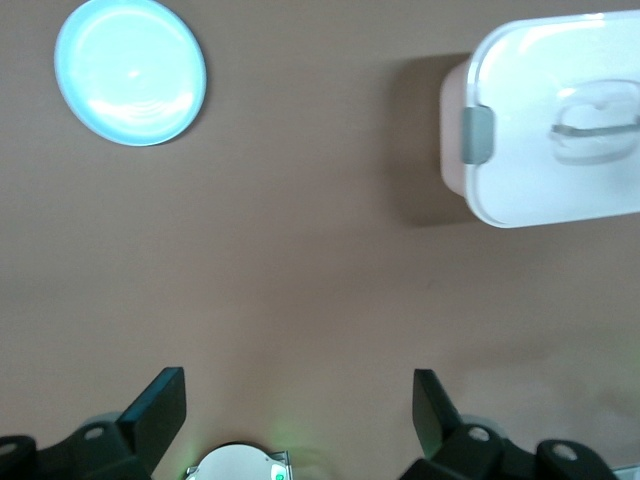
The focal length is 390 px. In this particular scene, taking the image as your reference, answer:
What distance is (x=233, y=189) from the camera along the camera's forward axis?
58.4cm

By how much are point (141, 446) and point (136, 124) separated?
0.52 meters

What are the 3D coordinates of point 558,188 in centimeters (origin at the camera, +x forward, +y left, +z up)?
(48.4, -29.6, 7.0)

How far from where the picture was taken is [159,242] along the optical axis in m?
0.59

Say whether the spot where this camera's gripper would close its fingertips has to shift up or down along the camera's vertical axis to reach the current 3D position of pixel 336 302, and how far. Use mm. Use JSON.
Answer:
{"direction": "down", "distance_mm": 36}

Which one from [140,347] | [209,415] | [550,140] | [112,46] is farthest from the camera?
[209,415]

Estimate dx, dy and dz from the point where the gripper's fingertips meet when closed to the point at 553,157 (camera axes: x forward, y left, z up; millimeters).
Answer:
(307, -293, 169)

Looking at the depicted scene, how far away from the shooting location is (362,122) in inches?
22.86

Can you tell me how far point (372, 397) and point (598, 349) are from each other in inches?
18.09

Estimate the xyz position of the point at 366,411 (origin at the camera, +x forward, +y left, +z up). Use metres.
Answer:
(0.728, -0.082, -0.315)

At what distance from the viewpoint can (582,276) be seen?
2.314ft

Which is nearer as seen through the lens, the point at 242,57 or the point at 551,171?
the point at 551,171

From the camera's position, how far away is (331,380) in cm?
69.9

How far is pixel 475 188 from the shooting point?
0.47 meters

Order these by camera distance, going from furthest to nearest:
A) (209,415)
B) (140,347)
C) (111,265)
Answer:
(209,415)
(140,347)
(111,265)

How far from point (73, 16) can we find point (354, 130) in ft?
1.28

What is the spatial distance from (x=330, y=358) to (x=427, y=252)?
0.25m

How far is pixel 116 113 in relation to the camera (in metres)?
0.53

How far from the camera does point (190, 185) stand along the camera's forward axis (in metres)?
0.57

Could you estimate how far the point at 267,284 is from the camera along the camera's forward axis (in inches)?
24.90

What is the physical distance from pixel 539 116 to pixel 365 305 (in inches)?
14.92

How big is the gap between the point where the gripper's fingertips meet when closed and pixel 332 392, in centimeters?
58.1

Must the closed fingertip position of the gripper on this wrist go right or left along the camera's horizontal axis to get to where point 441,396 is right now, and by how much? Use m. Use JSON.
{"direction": "right", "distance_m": 0.049}

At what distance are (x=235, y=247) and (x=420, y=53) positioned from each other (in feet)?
1.32

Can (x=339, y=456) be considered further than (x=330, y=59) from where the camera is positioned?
Yes

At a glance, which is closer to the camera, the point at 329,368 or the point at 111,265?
the point at 111,265

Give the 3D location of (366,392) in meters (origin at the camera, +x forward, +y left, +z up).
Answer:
(0.715, -0.080, -0.274)
